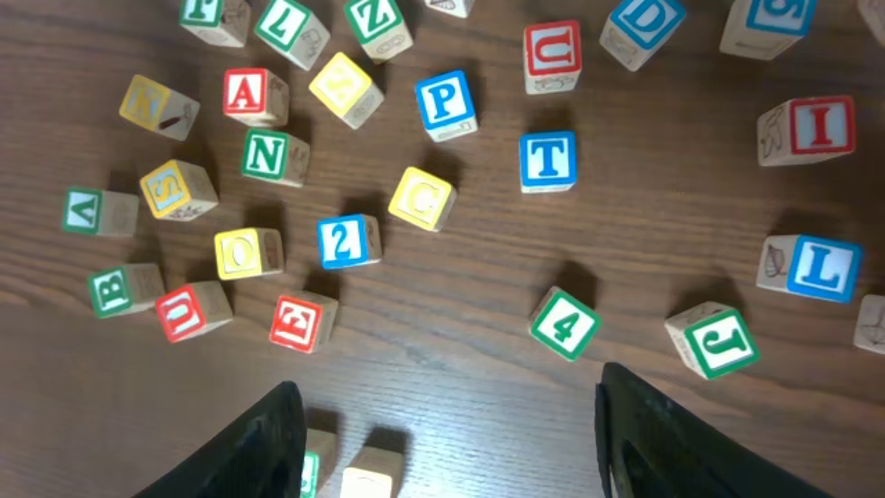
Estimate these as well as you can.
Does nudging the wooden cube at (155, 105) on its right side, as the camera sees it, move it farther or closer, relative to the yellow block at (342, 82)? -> Farther.
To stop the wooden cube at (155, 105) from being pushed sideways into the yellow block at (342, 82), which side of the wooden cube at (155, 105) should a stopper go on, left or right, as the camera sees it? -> Right.
